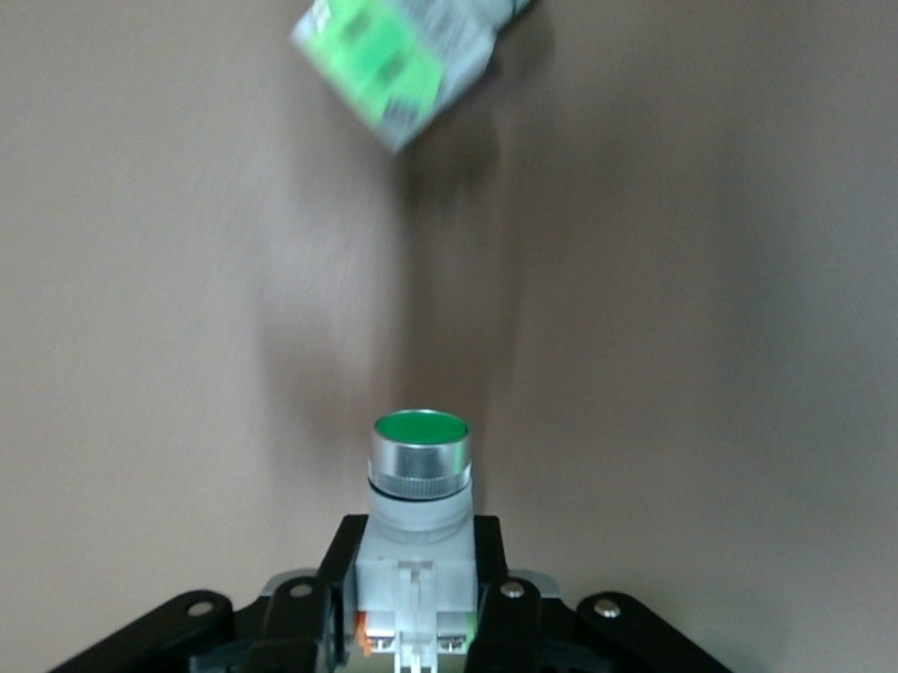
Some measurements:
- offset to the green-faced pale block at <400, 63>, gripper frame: 0.2 cm to the left, 13.1 cm up, 2.5 cm back.
